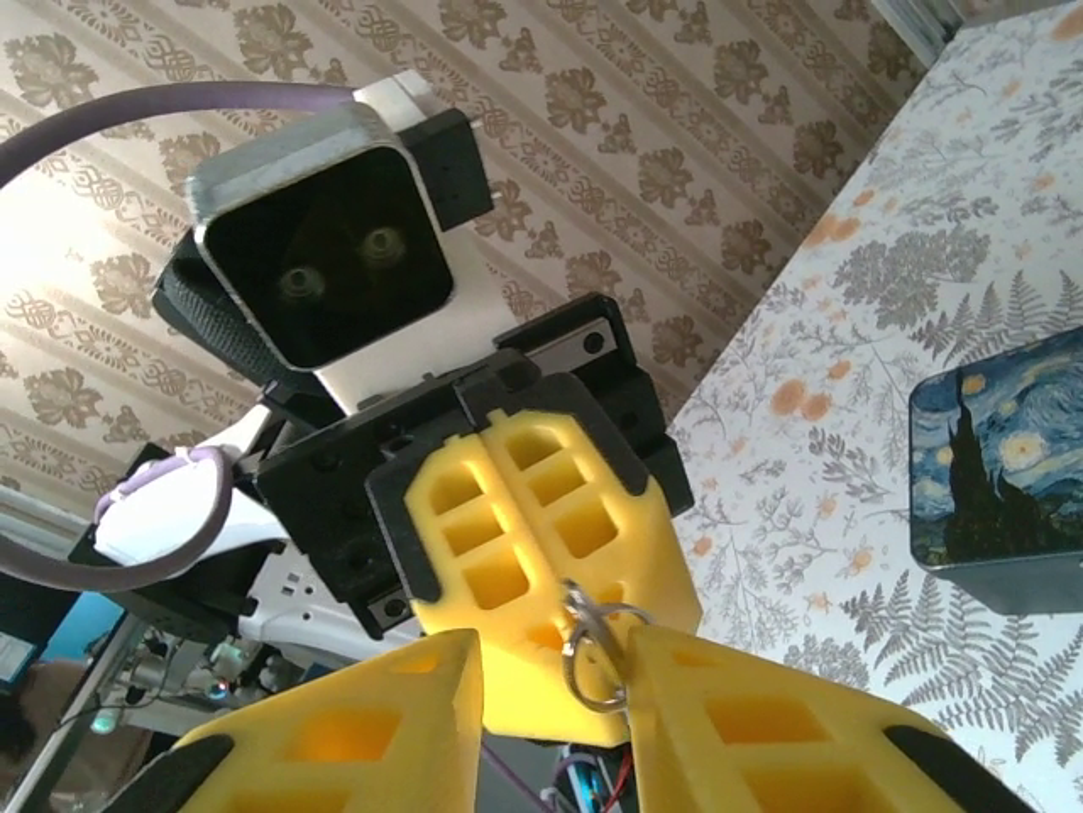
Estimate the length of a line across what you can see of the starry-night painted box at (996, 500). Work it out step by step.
True size ≈ 14.5 cm
Edges: (996, 356), (996, 610)
Size in pixels = 610 - 356 = 254 px
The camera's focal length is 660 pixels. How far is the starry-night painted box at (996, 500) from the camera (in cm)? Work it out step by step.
Depth = focal length · true size / size in pixels = 660 · 14.5 / 254 = 37.7 cm
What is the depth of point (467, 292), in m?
0.17
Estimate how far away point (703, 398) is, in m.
0.74
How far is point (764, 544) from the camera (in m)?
0.56
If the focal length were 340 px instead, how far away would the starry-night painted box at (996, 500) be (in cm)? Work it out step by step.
Depth = focal length · true size / size in pixels = 340 · 14.5 / 254 = 19.4 cm
